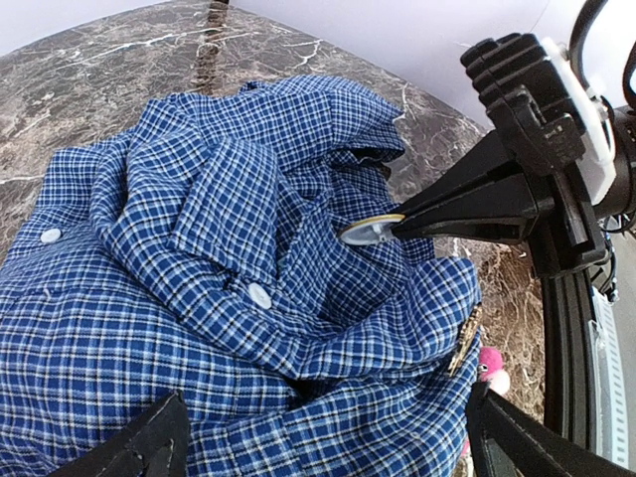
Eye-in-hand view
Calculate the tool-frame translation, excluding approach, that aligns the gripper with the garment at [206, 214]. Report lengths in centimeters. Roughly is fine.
The alignment correction needed for the garment at [206, 214] in the gripper's own frame is 5 cm to the left and 4 cm up.
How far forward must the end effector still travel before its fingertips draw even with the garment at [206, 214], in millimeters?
To be level with the garment at [206, 214], the gripper must still advance 61 mm.
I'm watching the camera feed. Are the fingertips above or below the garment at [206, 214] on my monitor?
In the image, the fingertips are below the garment at [206, 214].
